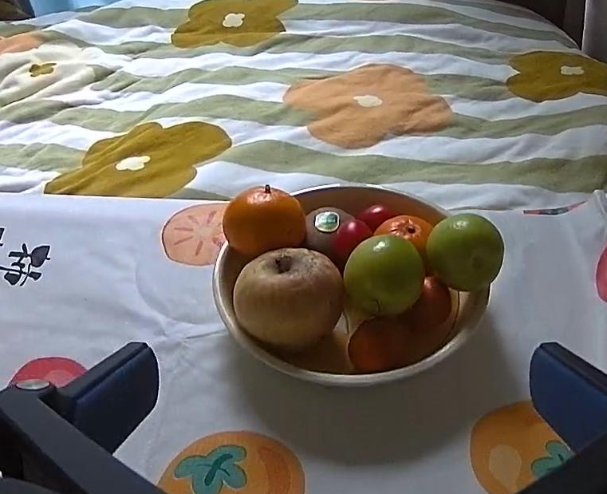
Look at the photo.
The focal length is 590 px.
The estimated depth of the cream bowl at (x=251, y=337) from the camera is 38.9 centimeters.
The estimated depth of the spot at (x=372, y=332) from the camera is 38.4 centimeters.
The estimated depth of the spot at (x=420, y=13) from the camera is 125.3 centimeters.
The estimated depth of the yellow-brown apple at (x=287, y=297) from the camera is 37.1 centimeters.
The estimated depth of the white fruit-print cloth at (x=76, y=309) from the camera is 45.2 centimeters.
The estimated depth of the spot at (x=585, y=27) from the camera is 139.4 centimeters.
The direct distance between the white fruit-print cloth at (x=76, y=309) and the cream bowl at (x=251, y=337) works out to 16.1 centimeters.
